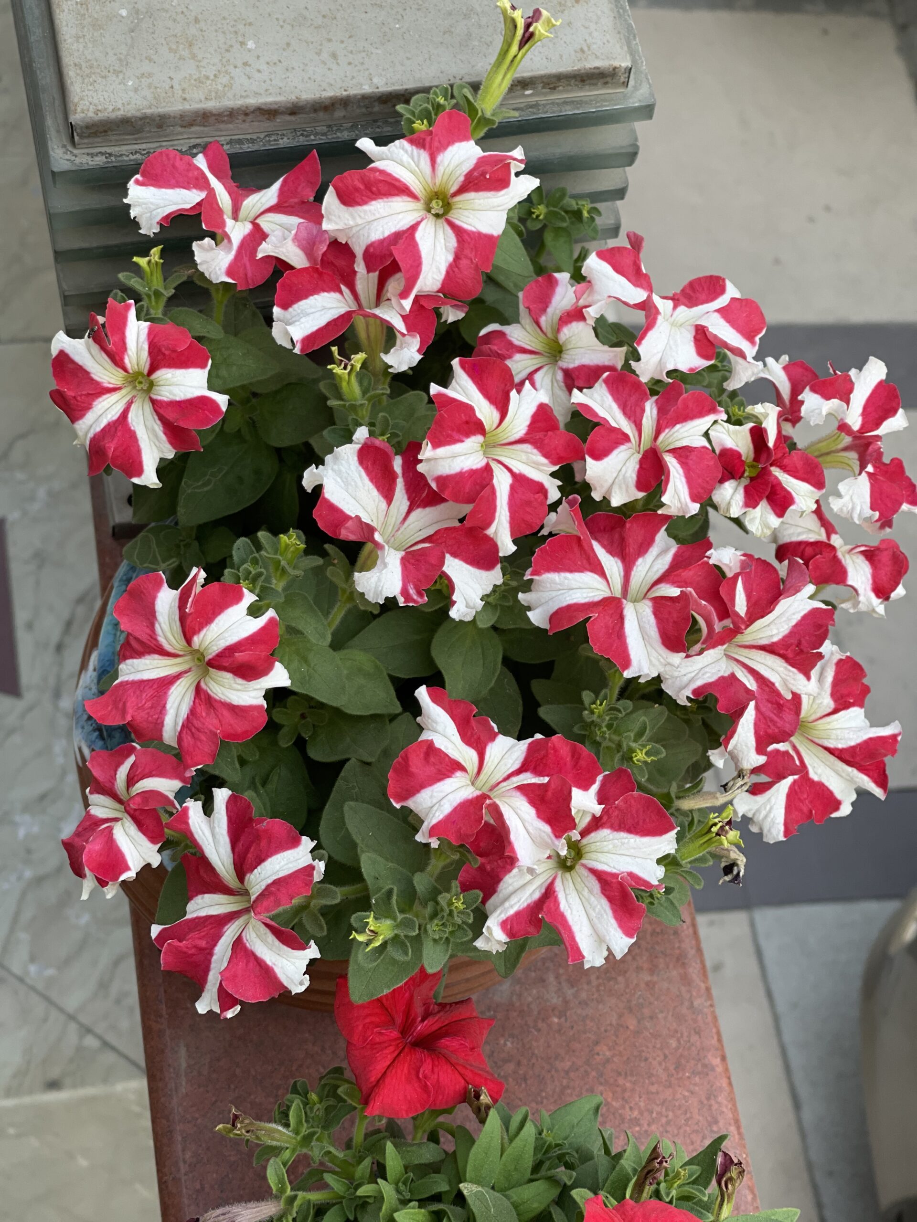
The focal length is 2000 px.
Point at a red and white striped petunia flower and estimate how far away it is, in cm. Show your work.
Position in the image: (239, 904)
Endpoints: (231, 1017), (241, 797)
Apparent size = sqrt((241 - 231)^2 + (1017 - 797)^2) = 220 px
True size: about 7.8 cm
Depth = focal length * true size / apparent size = 2000 * 7.8 / 220 = 70.9 cm
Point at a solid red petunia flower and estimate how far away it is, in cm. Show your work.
Position in the image: (415, 1048)
Endpoints: (334, 1016), (503, 1084)
Apparent size = sqrt((503 - 334)^2 + (1084 - 1016)^2) = 182 px
True size: about 6.6 cm
Depth = focal length * true size / apparent size = 2000 * 6.6 / 182 = 72.5 cm
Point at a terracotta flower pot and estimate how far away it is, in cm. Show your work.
Position in the image: (318, 970)
Endpoints: (76, 758), (457, 1000)
Apparent size = sqrt((457 - 76)^2 + (1000 - 758)^2) = 451 px
True size: about 18.4 cm
Depth = focal length * true size / apparent size = 2000 * 18.4 / 451 = 81.6 cm
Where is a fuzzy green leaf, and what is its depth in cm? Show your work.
Position in the image: (224, 478)
Endpoints: (177, 513), (267, 445)
Apparent size = sqrt((267 - 177)^2 + (513 - 445)^2) = 113 px
True size: about 4.6 cm
Depth = focal length * true size / apparent size = 2000 * 4.6 / 113 = 81.4 cm
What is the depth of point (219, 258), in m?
0.75
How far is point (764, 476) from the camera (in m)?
0.76
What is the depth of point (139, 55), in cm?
81.4
